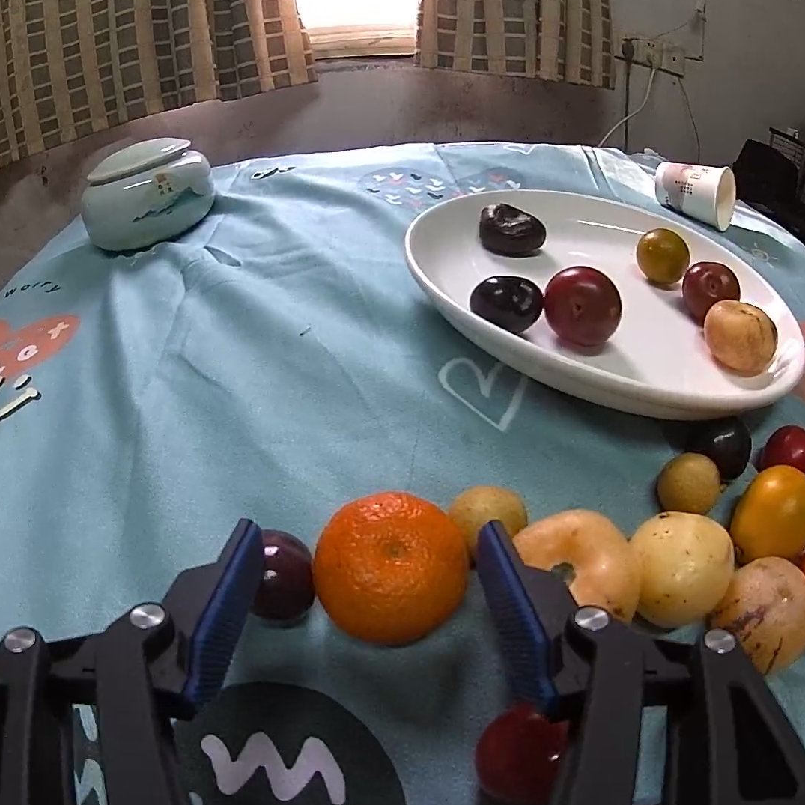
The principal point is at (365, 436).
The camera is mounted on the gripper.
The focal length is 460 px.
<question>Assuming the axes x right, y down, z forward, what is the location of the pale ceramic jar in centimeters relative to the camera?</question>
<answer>(-18.7, -19.2, 33.8)</answer>
